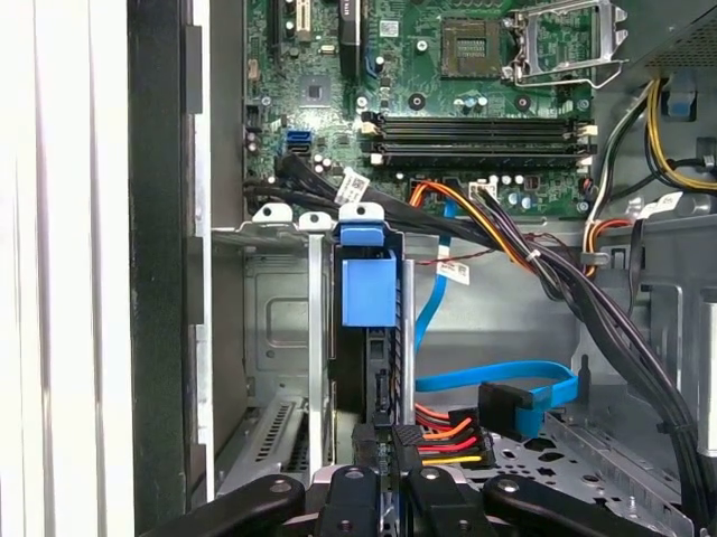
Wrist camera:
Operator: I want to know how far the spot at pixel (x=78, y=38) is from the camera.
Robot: Around 32.6 cm
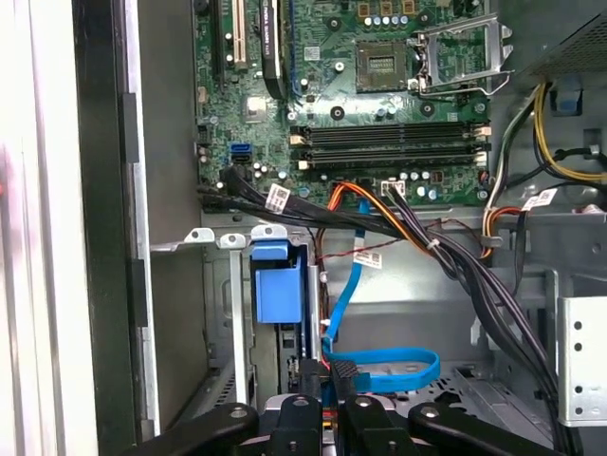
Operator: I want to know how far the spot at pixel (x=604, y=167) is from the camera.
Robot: Around 31.5 cm
